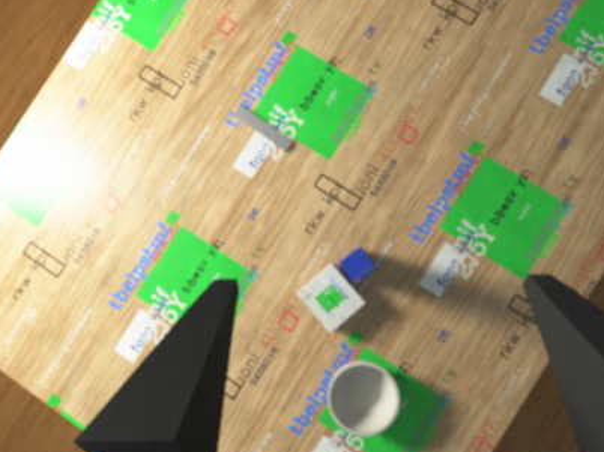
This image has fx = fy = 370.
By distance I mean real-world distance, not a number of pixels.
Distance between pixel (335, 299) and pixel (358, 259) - 95mm
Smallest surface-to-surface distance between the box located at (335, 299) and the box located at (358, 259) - 9mm
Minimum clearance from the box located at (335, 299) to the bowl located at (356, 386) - 47mm
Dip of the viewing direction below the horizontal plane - 82 degrees
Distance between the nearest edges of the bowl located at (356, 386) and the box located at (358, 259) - 109mm
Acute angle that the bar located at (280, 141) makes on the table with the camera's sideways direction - 36 degrees
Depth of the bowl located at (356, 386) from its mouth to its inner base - 33mm
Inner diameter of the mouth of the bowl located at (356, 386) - 89mm
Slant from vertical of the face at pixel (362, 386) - 90 degrees
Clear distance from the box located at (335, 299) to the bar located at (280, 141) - 181mm
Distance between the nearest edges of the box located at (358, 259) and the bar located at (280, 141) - 181mm
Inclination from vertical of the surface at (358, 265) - 90 degrees
